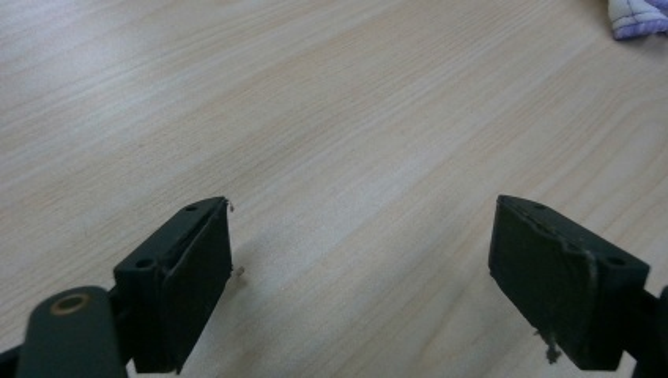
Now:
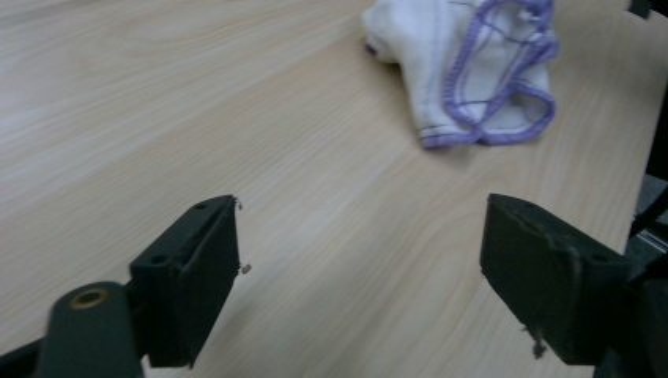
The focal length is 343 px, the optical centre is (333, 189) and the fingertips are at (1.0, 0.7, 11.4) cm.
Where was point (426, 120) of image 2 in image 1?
[626, 8]
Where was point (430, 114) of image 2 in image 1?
[632, 2]
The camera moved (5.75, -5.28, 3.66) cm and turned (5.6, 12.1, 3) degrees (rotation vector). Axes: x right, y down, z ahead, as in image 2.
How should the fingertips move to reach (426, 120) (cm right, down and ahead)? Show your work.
Match in image 1: (626, 8)
Lens distortion: small
With the camera's turn undone = (626, 8) rotated by (-5.6, -12.1, -3) degrees = (503, 58)
Disparity in x = 503 - 426 = 77 px
Pixels from centre = 503 - 333 = 170 px
Depth = (focal length × move right - pixels from centre × move ahead) / disparity = (343 × 5.75 - 170 × 3.66) / 77 = (1972.25 - 622.2) / 77 = 1350.05 / 77 = 17.5 cm
Right of the camera = (x - centre x) × depth / focal length = (426 - 333) × 17.5 / 343 = 4.7 cm
Down from the camera = (y - centre y) × depth / focal length = (120 - 189) × 17.5 / 343 = -3.5 cm
From the fingertips = (right, down, depth) - fingertips = (4.7, -3.5, 17.5) - (1.0, 0.7, 11.4) = (3.7, -4.2, 6.1) cm
Between the fingers? no
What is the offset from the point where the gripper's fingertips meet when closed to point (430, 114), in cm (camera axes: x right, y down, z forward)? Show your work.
Match in image 1: (632, 2)
Lens distortion: small
With the camera's turn undone = (632, 2) rotated by (-5.6, -12.1, -3) degrees = (506, 54)
Disparity in x = 506 - 430 = 76 px
Pixels from centre = 506 - 333 = 173 px
Depth = (focal length × move right - pixels from centre × move ahead) / disparity = (343 × 5.75 - 173 × 3.66) / 76 = (1972.25 - 633.18) / 76 = 1339.07 / 76 = 17.6 cm
Right of the camera = (x - centre x) × depth / focal length = (430 - 333) × 17.6 / 343 = 5.0 cm
Down from the camera = (y - centre y) × depth / focal length = (114 - 189) × 17.6 / 343 = -3.8 cm
From the fingertips = (right, down, depth) - fingertips = (5.0, -3.8, 17.6) - (1.0, 0.7, 11.4) = (4.0, -4.5, 6.2) cm
Between the fingers? no
